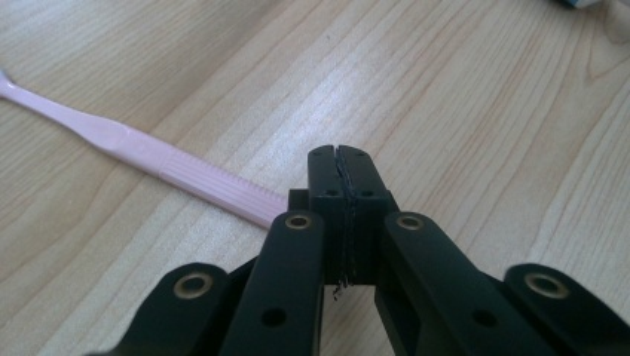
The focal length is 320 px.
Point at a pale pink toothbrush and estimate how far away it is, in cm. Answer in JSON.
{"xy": [150, 153], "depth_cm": 11.9}
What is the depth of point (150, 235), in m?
0.111
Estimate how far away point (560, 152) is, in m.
0.134
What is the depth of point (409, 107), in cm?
13.5
